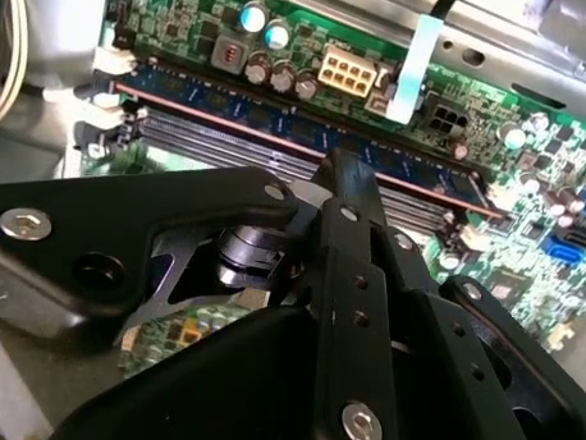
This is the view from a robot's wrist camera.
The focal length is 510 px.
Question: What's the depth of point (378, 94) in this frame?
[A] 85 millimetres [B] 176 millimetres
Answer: [B]

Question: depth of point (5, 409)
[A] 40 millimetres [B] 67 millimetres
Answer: [B]

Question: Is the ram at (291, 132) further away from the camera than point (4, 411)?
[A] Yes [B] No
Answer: [A]

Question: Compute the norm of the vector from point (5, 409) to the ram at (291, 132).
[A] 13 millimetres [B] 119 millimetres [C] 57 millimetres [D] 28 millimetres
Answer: [B]

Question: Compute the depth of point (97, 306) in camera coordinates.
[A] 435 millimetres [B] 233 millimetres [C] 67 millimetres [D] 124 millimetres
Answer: [C]

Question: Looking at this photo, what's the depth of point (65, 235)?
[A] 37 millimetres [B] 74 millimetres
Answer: [B]

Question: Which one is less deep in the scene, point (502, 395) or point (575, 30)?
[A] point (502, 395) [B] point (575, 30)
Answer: [A]

